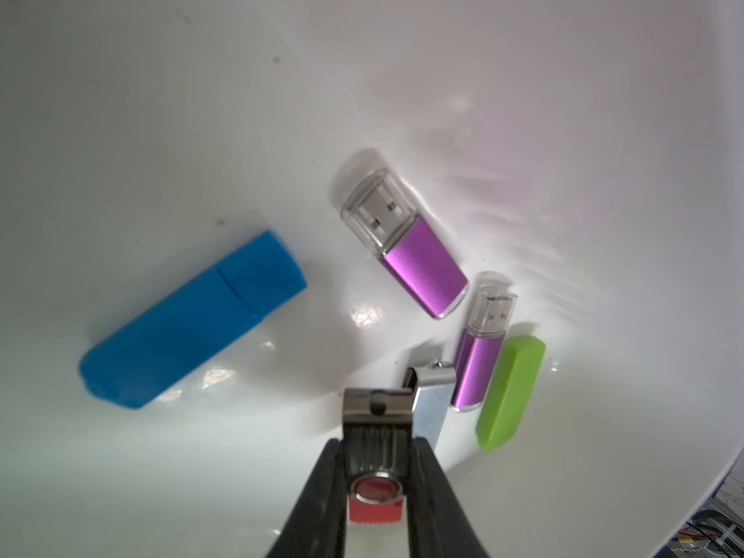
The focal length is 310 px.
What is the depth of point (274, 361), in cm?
9.7
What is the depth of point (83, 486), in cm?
9.0
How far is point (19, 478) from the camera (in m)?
0.08
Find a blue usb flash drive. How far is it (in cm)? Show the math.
Pixel: (209, 312)
Edges: (93, 393), (291, 258)
Span in the image = √((291 − 93)² + (393 − 258)²) = 240 px
Real span ≈ 5.5 cm
Distance from the camera = focal length × real span / span in the image = 310 × 5.5 / 240 = 7.1 cm
